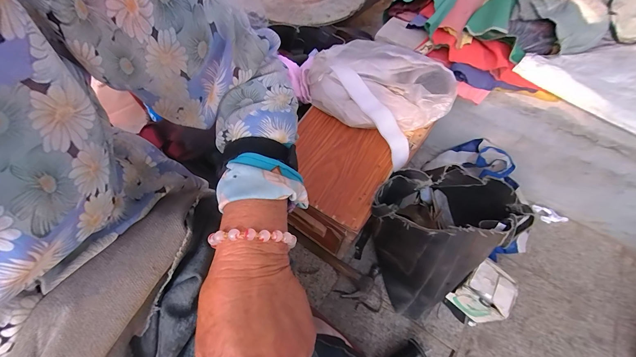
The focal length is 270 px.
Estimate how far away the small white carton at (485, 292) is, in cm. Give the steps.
Edge pixels: (460, 320), (509, 275)
Real span ≈ 15.5 cm
Span in pixels = sqrt((509 - 460)^2 + (320 - 275)^2) = 67 px
Depth = focal length * real span / span in pixels = 270 * 15.5 / 67 = 62.5 cm
